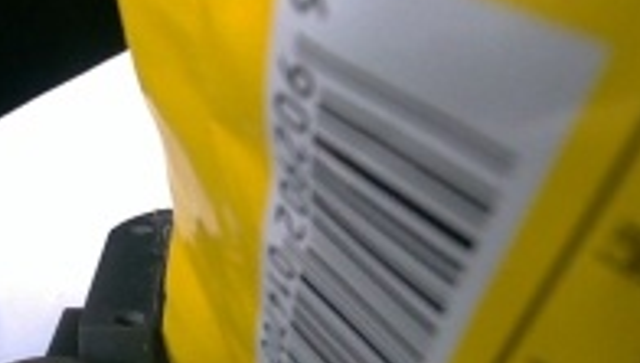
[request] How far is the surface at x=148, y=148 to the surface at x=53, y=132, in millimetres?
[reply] 63
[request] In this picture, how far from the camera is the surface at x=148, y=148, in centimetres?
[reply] 33.0
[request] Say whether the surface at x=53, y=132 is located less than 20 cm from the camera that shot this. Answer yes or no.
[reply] no
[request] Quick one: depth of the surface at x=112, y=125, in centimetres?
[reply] 34.9
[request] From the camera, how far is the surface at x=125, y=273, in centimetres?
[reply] 9.7
